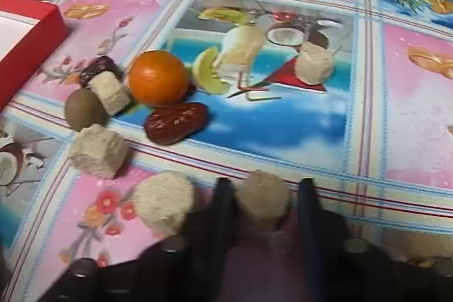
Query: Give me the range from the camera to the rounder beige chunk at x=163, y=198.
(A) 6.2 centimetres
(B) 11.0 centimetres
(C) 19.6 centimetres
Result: B
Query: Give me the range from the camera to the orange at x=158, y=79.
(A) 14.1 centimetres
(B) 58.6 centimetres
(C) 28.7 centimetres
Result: A
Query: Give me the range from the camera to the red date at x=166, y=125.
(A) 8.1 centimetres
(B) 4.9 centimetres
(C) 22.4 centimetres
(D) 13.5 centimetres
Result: D
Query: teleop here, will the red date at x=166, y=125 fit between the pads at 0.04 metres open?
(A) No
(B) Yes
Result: B
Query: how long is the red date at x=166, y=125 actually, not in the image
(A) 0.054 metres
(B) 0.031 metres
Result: B
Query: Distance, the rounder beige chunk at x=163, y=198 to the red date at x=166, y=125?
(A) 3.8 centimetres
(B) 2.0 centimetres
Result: A
